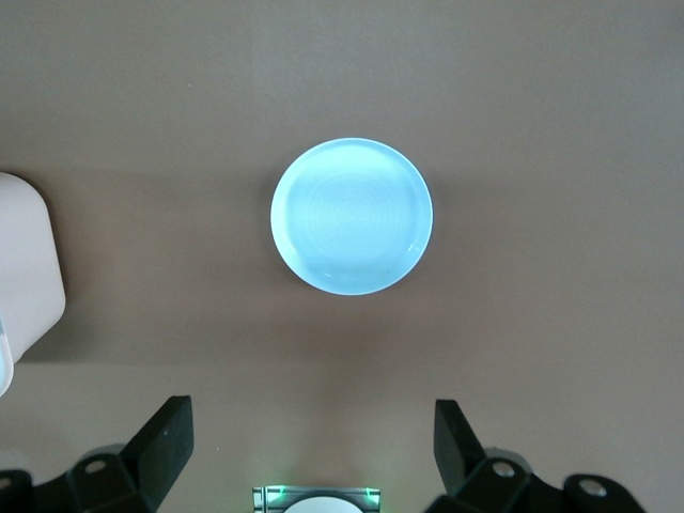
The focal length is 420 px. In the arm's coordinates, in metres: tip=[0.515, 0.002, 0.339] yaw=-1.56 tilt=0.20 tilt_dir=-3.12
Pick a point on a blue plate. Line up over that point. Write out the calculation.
Blue plate: at (353, 205)
Where the gripper would land: (331, 219)
Gap right in the image ≈ 0.025 m
Gap up in the image ≈ 0.016 m
Image right, in the arm's axes = (cos(yaw), sin(yaw)) = (cos(-1.56), sin(-1.56)) = (0.011, -1.000)
Image up, in the arm's axes = (-sin(yaw), cos(yaw)) = (1.000, 0.011)
Move = gap right × image right + gap up × image up = 0.025 × (0.011, -1.000) + 0.016 × (1.000, 0.011) = (0.016, -0.025) m
New position = tip + move = (0.515, 0.002) + (0.016, -0.025) = (0.531, -0.023) m
Length of the move = √(0.016² + (-0.025)²) = 0.030 m
Lined up before moving (within 0.02 m)? 0.030 ≥ 0.02, so no
